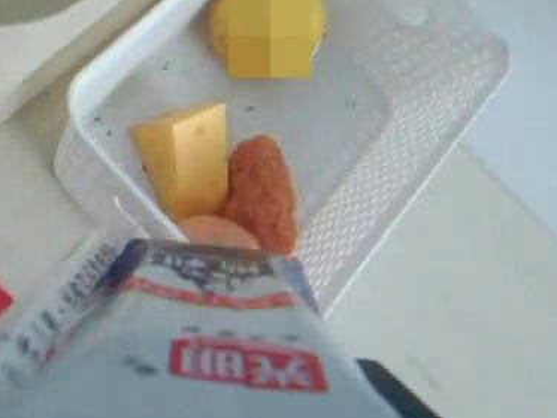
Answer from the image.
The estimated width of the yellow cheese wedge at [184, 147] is 4.3 centimetres.
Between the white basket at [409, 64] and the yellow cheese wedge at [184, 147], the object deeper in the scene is the white basket.
